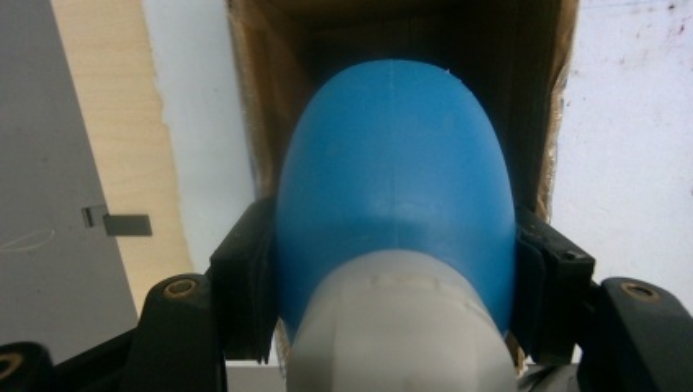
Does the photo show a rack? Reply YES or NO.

NO

Check whether the camera can see a blue bottle. Reply YES or NO.

YES

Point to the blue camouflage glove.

This photo doesn't show any blue camouflage glove.

